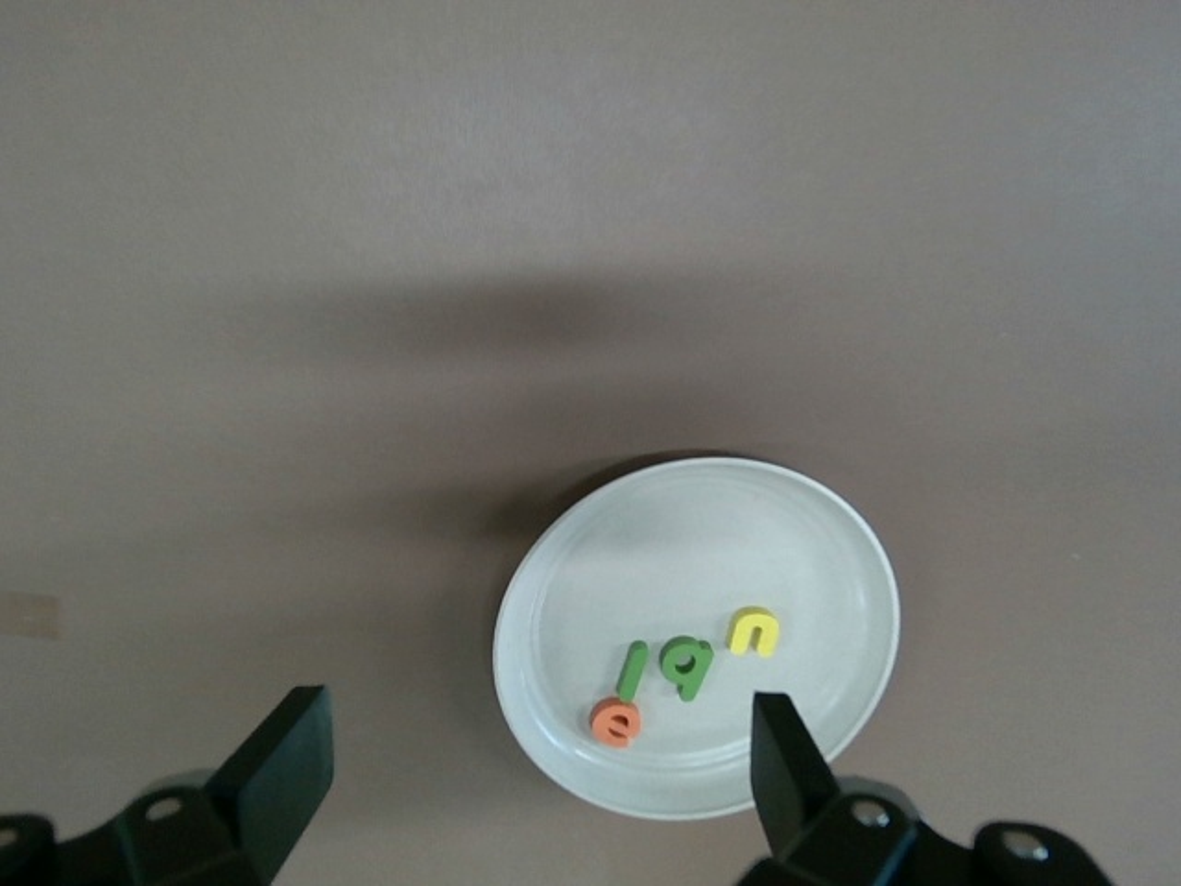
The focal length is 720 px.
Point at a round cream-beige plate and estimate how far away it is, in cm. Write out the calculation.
Position in the image: (698, 634)
Edge pixels: (515, 736), (875, 535)
Size in pixels = √((875 − 515)² + (736 − 535)²) = 412 px
Real size ≈ 19.7 cm
Distance from the camera = focal length × real size ÷ size in pixels = 720 × 19.7 ÷ 412 = 34.4 cm
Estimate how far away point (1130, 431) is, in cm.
35.6
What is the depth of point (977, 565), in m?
0.37
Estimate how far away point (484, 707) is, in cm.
37.1
